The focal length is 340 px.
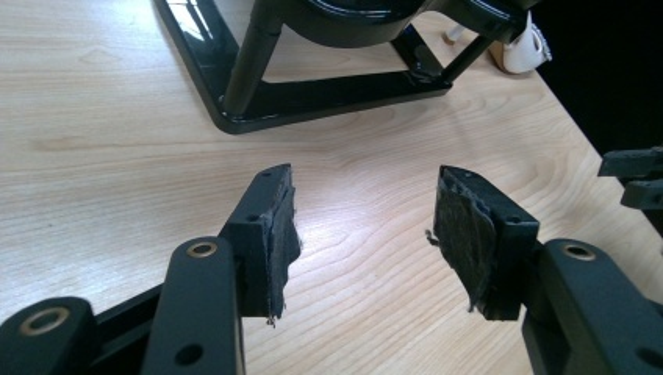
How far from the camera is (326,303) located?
195mm

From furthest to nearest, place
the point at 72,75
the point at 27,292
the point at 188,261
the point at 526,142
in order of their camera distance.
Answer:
the point at 526,142
the point at 72,75
the point at 27,292
the point at 188,261

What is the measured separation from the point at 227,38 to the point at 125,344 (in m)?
0.228

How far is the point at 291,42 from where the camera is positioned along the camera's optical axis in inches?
11.44

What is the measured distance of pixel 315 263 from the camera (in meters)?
0.204

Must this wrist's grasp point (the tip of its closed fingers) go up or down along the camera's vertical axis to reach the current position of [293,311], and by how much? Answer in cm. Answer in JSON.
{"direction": "down", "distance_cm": 6.2}

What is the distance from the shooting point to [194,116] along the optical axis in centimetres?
21.2

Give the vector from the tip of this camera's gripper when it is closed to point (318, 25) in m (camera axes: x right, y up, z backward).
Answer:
(-0.016, 0.080, -0.041)

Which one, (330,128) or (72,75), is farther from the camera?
(330,128)

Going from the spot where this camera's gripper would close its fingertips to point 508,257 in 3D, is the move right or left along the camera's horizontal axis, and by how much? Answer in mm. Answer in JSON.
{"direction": "right", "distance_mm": 29}

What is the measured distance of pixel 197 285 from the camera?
61mm

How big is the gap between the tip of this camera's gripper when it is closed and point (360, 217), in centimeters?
12.5

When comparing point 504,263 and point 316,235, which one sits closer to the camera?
point 504,263

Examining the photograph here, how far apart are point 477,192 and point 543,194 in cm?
34.9

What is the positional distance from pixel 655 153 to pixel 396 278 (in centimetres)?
27.7

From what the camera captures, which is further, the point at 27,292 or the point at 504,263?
the point at 27,292

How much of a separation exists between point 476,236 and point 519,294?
16mm

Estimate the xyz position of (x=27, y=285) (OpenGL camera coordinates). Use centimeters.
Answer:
(-12.4, -4.0, -13.8)

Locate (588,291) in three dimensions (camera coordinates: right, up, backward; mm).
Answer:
(44, -18, -57)

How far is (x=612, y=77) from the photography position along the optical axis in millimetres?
554

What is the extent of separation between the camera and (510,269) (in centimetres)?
7.6

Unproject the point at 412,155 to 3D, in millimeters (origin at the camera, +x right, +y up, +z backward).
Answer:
(72, 27, -296)

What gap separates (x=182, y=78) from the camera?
22.1cm

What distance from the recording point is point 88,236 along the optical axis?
0.156 m

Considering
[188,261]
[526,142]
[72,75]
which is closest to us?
[188,261]

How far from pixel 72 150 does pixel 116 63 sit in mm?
66

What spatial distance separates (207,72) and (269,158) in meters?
0.069
